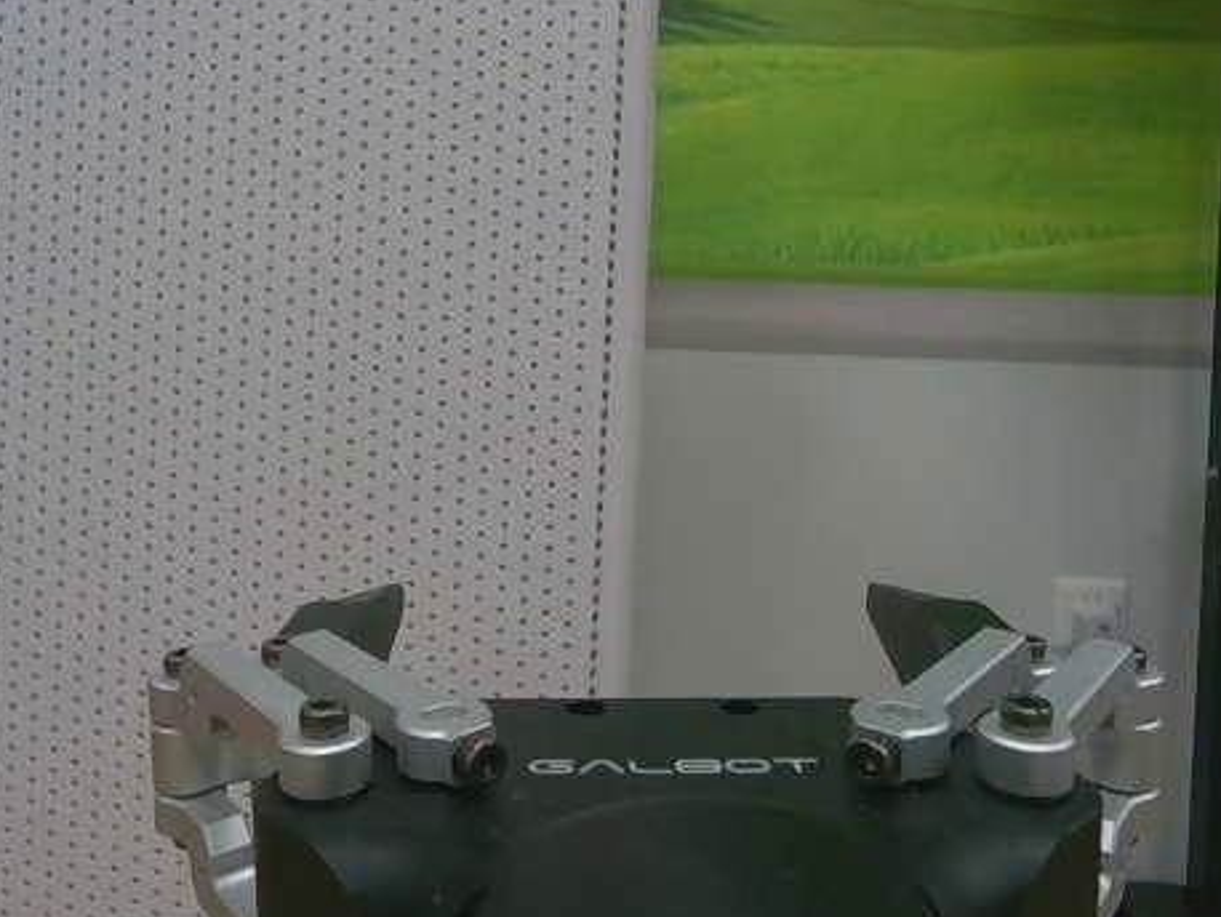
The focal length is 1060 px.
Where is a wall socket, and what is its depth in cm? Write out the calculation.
Pixel: (1094, 606)
Endpoints: (1054, 611), (1129, 611)
Apparent size = 1129 - 1054 = 75 px
Real size ≈ 8.8 cm
Distance from the camera = focal length * real size / apparent size = 1060 * 8.8 / 75 = 124.4 cm
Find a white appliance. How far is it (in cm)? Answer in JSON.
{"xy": [299, 105], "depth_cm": 78.8}
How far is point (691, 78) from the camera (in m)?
1.259
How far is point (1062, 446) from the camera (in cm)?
124.5
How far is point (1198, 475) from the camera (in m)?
1.238
